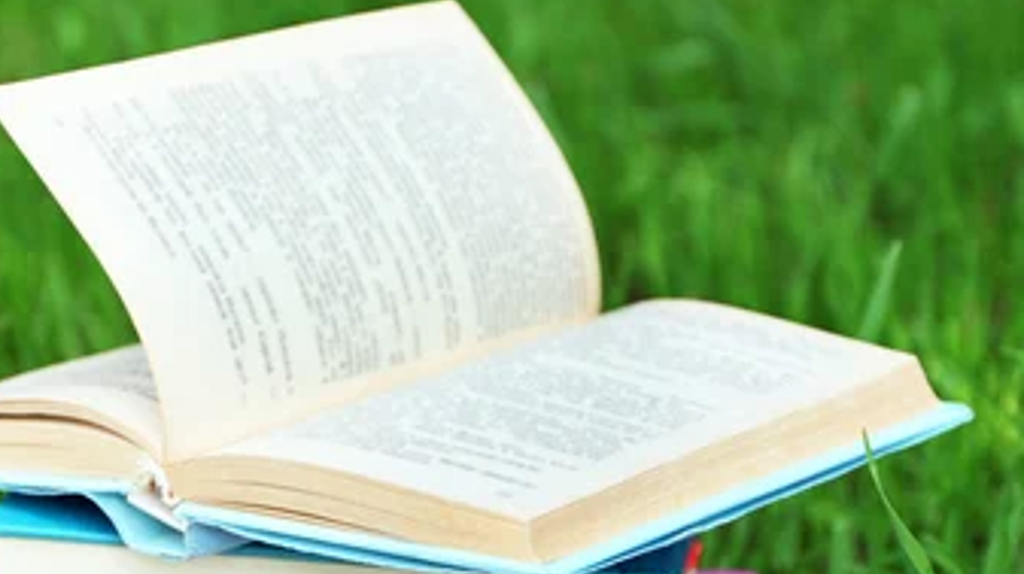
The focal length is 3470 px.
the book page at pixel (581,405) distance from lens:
91.8 cm.
